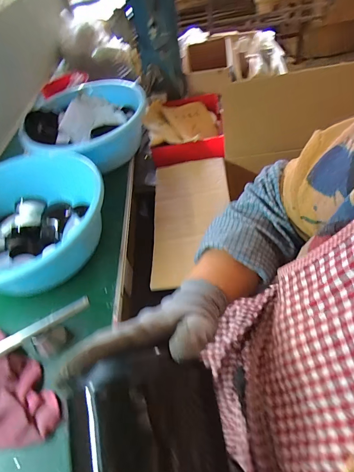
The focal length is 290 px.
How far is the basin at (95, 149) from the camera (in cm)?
87.0
